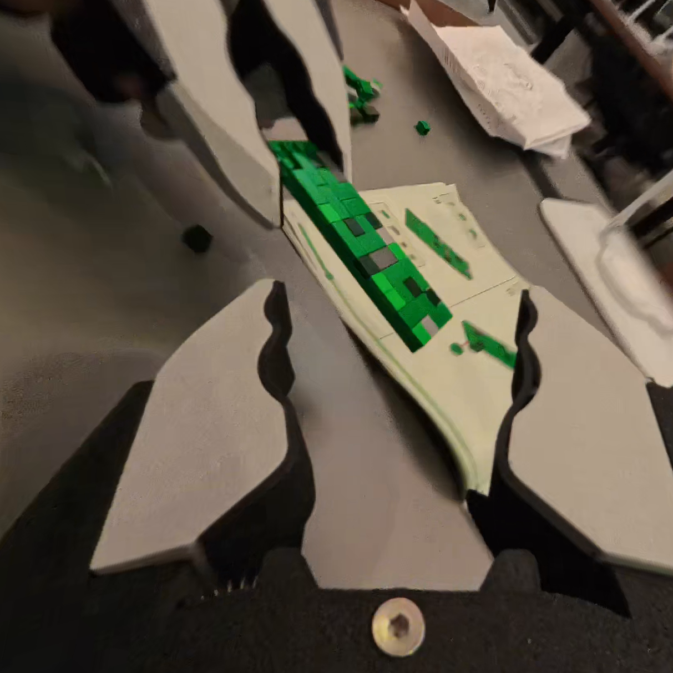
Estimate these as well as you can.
Checking: how far is the spot at pixel x=438, y=152 from my camera right now?
That's 389 mm.

Checking: how far is the spot at pixel x=300, y=446 from my camera right now?
That's 77 mm.

Checking: how far is the spot at pixel x=52, y=509 from my camera right now?
That's 73 mm.

Checking: how far is the spot at pixel x=171, y=121 from my camera right now?
That's 156 mm.

